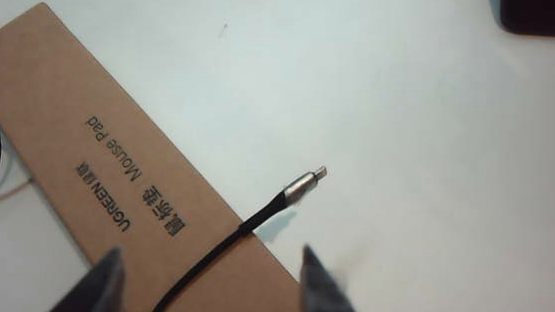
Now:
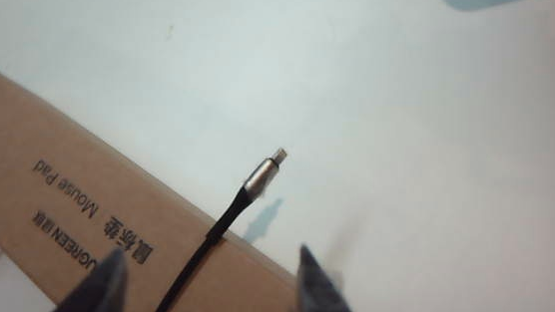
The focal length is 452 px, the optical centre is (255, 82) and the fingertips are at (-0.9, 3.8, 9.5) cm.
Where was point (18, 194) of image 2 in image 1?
[66, 142]
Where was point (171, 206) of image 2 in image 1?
[210, 191]
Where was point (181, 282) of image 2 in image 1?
[206, 262]
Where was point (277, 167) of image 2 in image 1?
[316, 182]
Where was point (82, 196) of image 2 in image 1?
[127, 160]
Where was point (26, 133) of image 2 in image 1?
[84, 88]
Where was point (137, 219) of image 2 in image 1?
[175, 195]
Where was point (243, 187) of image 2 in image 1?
[282, 192]
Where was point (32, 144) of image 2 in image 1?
[88, 99]
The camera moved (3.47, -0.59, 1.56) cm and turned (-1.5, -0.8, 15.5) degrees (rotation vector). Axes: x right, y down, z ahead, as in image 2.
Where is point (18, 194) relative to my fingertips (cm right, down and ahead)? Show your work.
In image 1: (66, 142)
Lens distortion: small
With the camera's turn undone = (66, 142) rotated by (1.5, 0.8, -15.5) degrees = (95, 177)
Disparity in x = 95 - 18 = 77 px
Pixels from centre = 95 - 255 = -160 px
Depth = (focal length × move right - pixels from centre × move ahead) / disparity = (452 × 3.47 - (-160) × 1.56) / 77 = (1568.44 - (-249.6)) / 77 = 1818.04 / 77 = 23.6 cm
Right of the camera = (x - centre x) × depth / focal length = (18 - 255) × 23.6 / 452 = -12.4 cm
Down from the camera = (y - centre y) × depth / focal length = (194 - 82) × 23.6 / 452 = 5.8 cm
Offset = (right, down, depth) - fingertips = (-12.4, 5.8, 23.6) - (-0.9, 3.8, 9.5) = (-11.5, 2.0, 14.1) cm
If I closed now, would that point be between the fingertips? no
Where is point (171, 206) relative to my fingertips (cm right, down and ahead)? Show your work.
In image 1: (210, 191)
Lens distortion: small
With the camera's turn undone = (210, 191) rotated by (1.5, 0.8, -15.5) degrees = (245, 186)
Disparity in x = 245 - 171 = 74 px
Pixels from centre = 245 - 255 = -10 px
Depth = (focal length × move right - pixels from centre × move ahead) / disparity = (452 × 3.47 - (-10) × 1.56) / 74 = (1568.44 - (-15.6)) / 74 = 1584.04 / 74 = 21.4 cm
Right of the camera = (x - centre x) × depth / focal length = (171 - 255) × 21.4 / 452 = -4.0 cm
Down from the camera = (y - centre y) × depth / focal length = (206 - 82) × 21.4 / 452 = 5.9 cm
Offset = (right, down, depth) - fingertips = (-4.0, 5.9, 21.4) - (-0.9, 3.8, 9.5) = (-3.1, 2.1, 11.9) cm
If I closed now, would that point be between the fingertips? no
